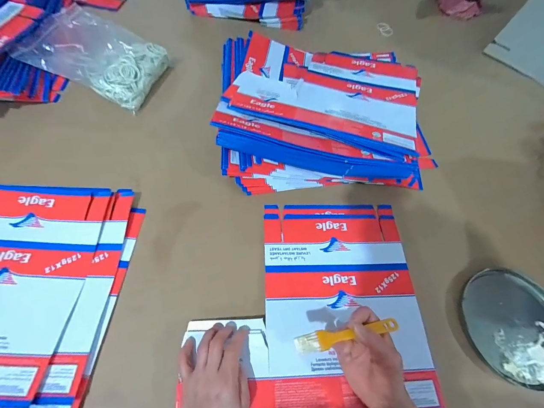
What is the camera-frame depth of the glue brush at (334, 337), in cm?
33.5
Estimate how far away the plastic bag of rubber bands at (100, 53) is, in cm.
58.3
